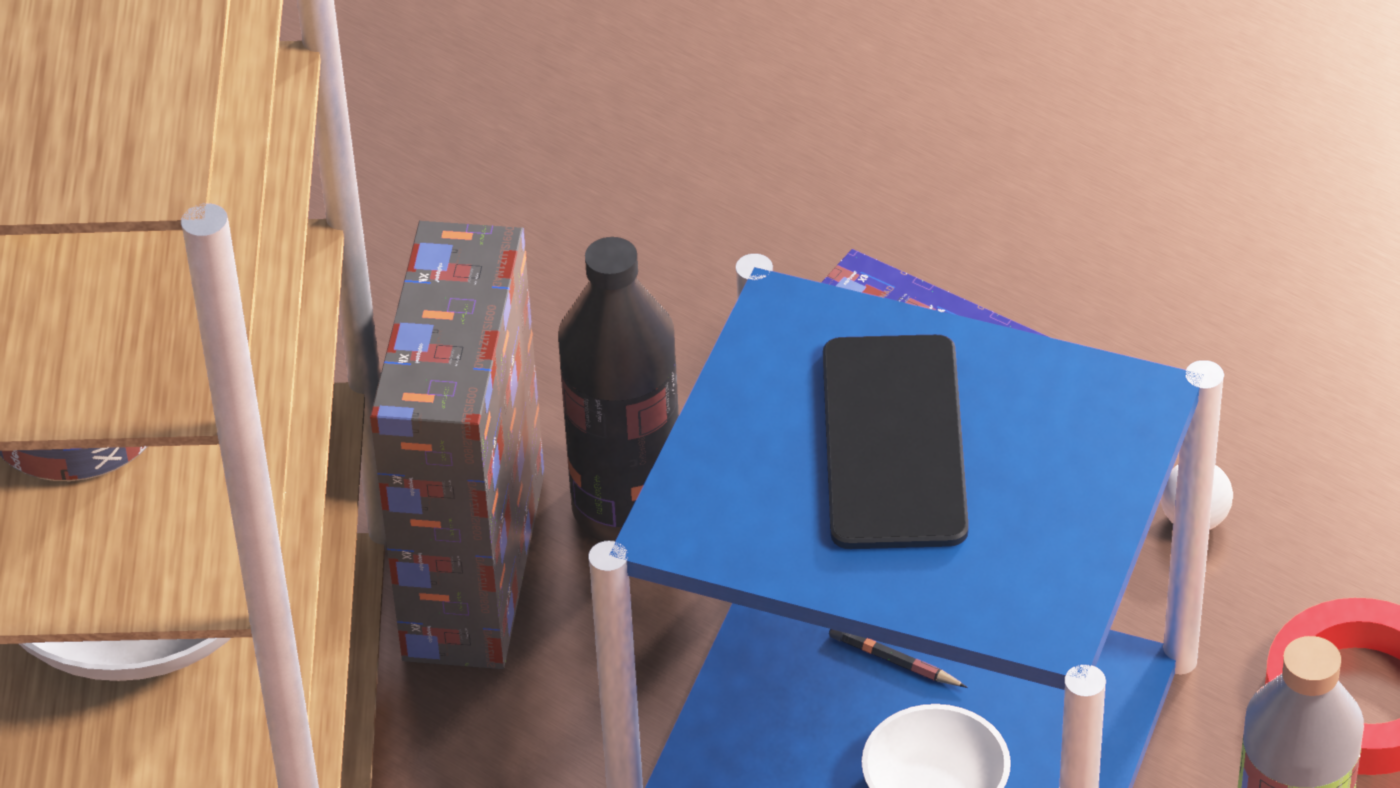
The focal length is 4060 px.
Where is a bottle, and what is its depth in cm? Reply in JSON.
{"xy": [1302, 724], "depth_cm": 214.8}
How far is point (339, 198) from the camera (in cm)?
222.7
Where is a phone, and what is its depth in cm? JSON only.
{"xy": [894, 442], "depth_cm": 214.9}
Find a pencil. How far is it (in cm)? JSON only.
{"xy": [896, 657], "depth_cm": 234.7}
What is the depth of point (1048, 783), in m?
2.290
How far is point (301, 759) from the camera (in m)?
1.934
